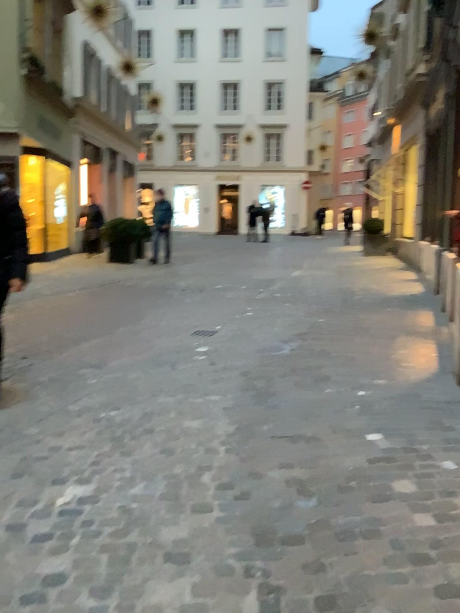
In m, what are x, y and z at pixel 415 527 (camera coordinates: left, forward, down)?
(-0.71, 2.54, 0.84)

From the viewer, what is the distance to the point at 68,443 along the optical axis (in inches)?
141

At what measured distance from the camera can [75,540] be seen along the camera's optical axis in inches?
101

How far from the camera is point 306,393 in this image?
4426 mm

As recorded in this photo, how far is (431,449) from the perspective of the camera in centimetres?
331

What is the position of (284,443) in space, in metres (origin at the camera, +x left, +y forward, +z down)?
(-0.29, 3.51, 0.71)

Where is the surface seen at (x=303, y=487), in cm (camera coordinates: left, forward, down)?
(-32, 296, 79)

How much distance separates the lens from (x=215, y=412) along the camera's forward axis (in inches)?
160

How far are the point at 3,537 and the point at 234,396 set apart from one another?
2006 millimetres

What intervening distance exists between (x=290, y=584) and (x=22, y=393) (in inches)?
112

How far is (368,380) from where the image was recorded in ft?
15.3

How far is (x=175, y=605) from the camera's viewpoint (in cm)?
213

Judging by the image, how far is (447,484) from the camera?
9.52 ft

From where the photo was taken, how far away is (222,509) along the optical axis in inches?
109
